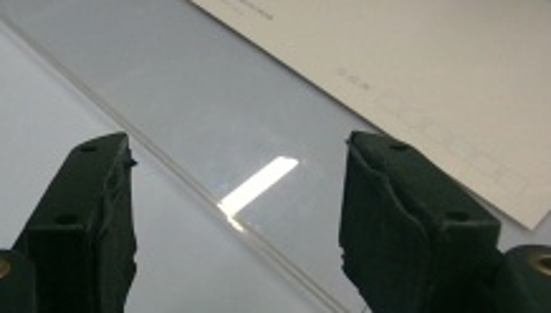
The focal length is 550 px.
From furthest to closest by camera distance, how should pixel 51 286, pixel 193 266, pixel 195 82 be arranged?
pixel 195 82 > pixel 193 266 > pixel 51 286

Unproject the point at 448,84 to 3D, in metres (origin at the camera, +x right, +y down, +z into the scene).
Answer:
(0.068, -0.028, 0.234)

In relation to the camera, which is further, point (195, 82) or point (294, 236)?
point (195, 82)

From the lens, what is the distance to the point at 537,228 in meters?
0.190

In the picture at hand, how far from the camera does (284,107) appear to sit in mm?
213

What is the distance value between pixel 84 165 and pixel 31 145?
4.05 inches

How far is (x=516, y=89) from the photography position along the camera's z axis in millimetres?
238

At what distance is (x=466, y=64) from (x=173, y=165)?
0.135 meters

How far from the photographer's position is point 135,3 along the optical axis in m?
0.246

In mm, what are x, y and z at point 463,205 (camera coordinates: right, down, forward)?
(28, 8, 86)

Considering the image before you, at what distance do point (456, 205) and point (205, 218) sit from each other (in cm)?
10.1

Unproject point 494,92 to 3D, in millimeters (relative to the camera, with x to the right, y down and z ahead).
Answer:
(86, -25, 235)

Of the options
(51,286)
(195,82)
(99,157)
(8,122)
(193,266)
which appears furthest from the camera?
(195,82)

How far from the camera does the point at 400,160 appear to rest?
0.330 ft

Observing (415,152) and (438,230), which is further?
(415,152)

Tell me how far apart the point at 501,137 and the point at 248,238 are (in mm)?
107

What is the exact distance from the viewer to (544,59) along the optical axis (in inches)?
10.05

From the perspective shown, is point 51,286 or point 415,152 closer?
point 51,286

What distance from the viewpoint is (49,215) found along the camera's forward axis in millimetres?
78

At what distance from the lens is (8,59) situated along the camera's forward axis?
8.32 inches

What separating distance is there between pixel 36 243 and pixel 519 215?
0.164 metres

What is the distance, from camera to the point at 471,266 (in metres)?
0.083

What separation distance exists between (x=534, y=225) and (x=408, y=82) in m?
0.074
